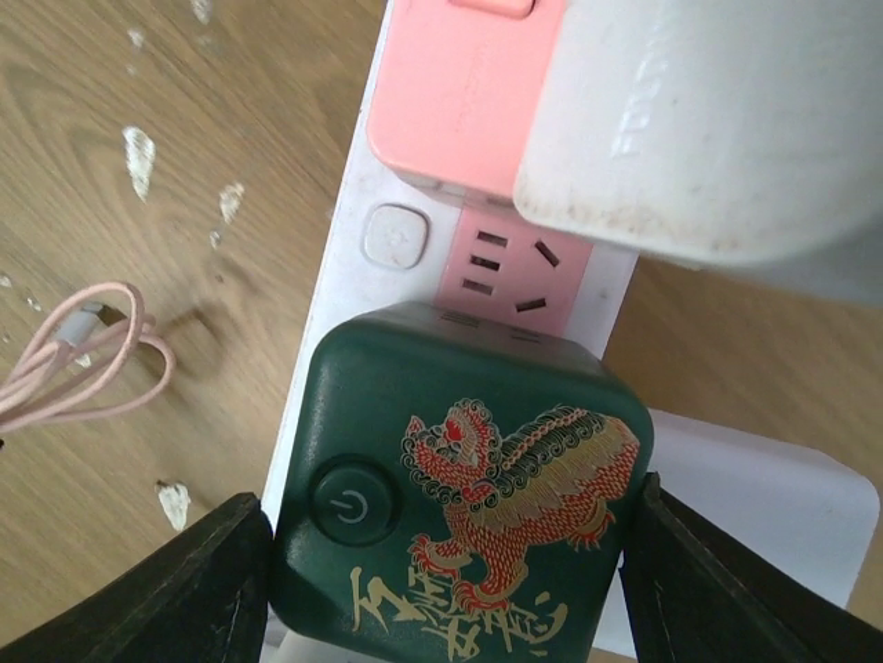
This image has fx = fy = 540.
Prompt: For a loop over y counting down from height-1 in top-left-origin pixel coordinates, which is reached first, the power button near 353,497 or the socket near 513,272?
1. the socket
2. the power button
Response: 2.

Prompt: If a printer prints this photo starting from its top edge, which of the power button near 353,497 or the socket gets printed first?
1. the power button
2. the socket
Response: 2.

Prompt: Which would a vertical shutter slit moving right-to-left across the frame expose last, the socket or the power button near 353,497?
1. the power button
2. the socket
Response: 1.

Prompt: Coming at the power button near 353,497 from the side opposite the socket: is that the right or left in the camera image?
1. left
2. right
Response: 1.

Prompt: Which statement about distance from the camera is true: the socket is nearer or the power button near 353,497 is nearer?
1. the socket is nearer
2. the power button is nearer
Response: 2.

